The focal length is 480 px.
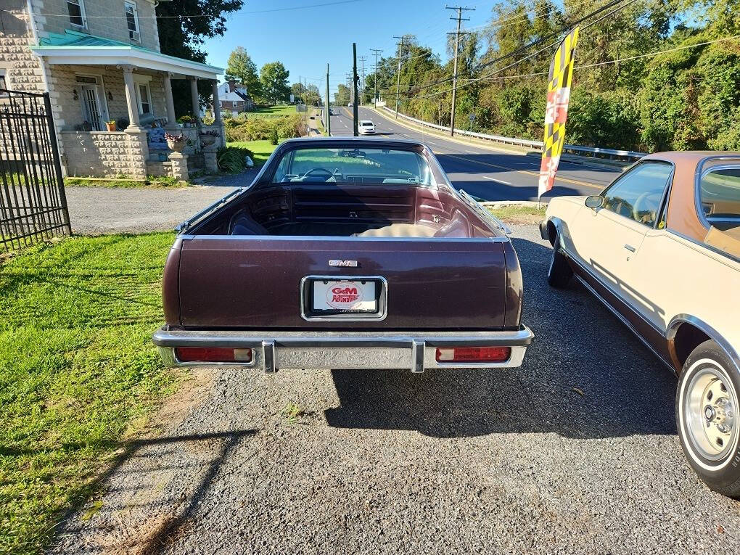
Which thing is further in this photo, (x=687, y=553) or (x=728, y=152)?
(x=728, y=152)

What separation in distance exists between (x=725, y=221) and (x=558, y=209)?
6.93ft

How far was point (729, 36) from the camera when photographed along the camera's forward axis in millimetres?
26078

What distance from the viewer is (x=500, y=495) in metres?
2.54

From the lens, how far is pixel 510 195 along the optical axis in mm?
14312

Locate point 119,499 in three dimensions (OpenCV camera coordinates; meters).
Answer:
(-1.29, 1.15, 2.47)

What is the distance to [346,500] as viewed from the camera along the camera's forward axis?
8.19 feet

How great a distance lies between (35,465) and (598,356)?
410cm

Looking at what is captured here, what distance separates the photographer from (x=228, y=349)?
2.70 m

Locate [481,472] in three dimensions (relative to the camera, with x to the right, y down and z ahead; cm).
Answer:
(63, 111, 272)

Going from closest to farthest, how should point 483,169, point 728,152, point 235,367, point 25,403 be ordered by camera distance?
point 235,367 < point 25,403 < point 728,152 < point 483,169

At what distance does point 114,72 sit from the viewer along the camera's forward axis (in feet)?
60.3

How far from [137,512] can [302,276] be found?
4.72 ft

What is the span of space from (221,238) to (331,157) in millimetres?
2759

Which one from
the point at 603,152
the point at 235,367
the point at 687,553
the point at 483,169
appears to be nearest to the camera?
the point at 687,553

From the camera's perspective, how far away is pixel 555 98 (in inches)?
360

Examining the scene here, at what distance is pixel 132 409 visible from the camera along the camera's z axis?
3.28 meters

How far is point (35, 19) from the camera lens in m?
15.1

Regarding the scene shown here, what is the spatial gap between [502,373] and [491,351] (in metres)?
1.20

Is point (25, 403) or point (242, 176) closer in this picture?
point (25, 403)

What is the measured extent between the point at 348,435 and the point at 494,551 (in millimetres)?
1129

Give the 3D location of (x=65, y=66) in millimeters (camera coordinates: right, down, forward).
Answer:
(-10400, -7214, 16375)

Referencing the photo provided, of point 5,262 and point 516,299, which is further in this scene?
point 5,262
